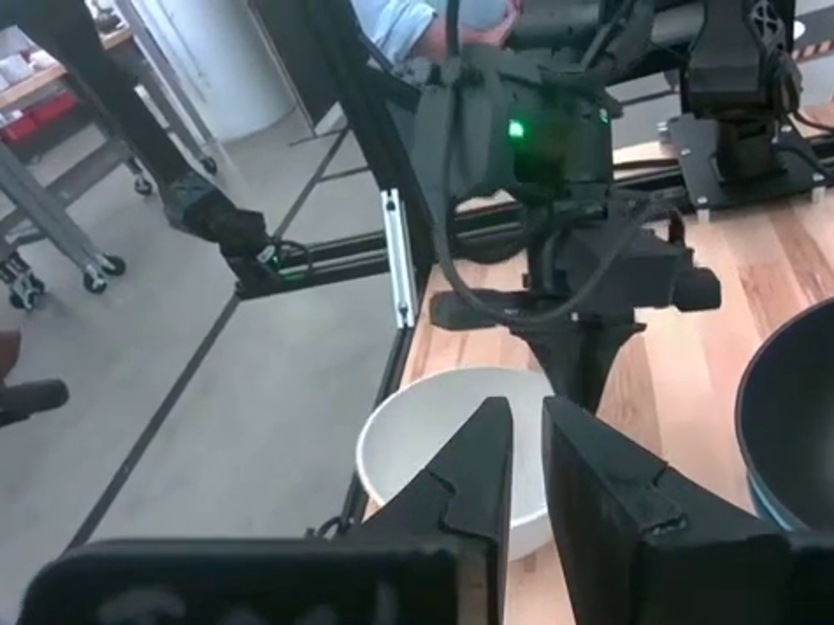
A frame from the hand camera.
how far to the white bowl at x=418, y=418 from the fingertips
0.328 m

